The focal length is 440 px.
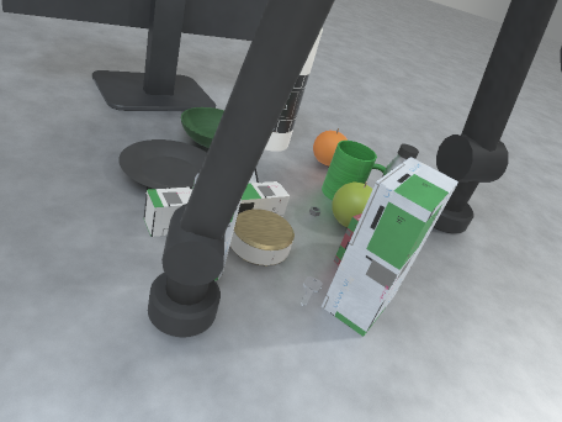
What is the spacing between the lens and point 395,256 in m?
0.457

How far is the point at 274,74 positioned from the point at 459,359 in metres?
0.417

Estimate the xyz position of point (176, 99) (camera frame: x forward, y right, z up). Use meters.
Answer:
(0.903, -0.214, 0.230)

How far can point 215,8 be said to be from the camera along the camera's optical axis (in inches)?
34.30

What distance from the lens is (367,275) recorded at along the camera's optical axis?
0.487 meters

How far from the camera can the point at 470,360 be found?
0.534 metres

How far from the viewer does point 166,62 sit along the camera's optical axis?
0.864m

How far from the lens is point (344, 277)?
1.662 feet

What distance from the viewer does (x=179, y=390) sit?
41.4 cm

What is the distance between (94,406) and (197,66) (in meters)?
0.916

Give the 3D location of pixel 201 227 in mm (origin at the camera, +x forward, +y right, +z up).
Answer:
(394, -71, -15)

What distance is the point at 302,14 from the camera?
0.961ft

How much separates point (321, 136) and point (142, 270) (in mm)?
444

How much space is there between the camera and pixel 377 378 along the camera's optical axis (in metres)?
0.480

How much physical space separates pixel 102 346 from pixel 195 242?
0.145m

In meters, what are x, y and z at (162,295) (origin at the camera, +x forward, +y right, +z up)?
(0.453, -0.121, -0.086)
